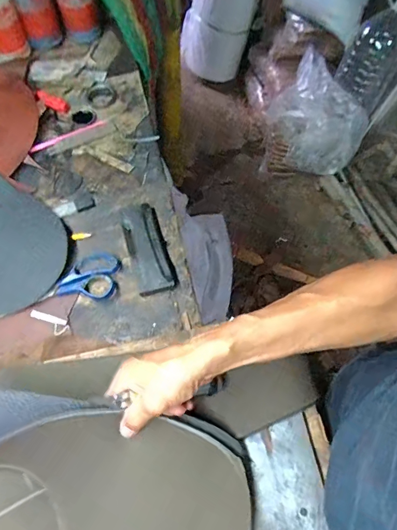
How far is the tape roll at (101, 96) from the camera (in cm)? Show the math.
Endpoints: (87, 96), (116, 96)
True size: about 5.7 cm
Size in pixels = 116 - 87 = 29 px
Focal length: about 400 px
Depth = focal length * true size / size in pixels = 400 * 5.7 / 29 = 78.6 cm
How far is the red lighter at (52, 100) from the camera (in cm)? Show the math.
Endpoints: (35, 95), (69, 108)
True size: about 6.9 cm
Size in pixels = sqrt((69 - 35)^2 + (108 - 95)^2) = 36 px
Depth = focal length * true size / size in pixels = 400 * 6.9 / 36 = 76.7 cm
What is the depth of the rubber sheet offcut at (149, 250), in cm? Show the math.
Endpoints: (136, 205), (159, 292)
True size: about 13.4 cm
Size in pixels = sqrt((159 - 136)^2 + (292 - 205)^2) = 90 px
Depth = focal length * true size / size in pixels = 400 * 13.4 / 90 = 59.6 cm
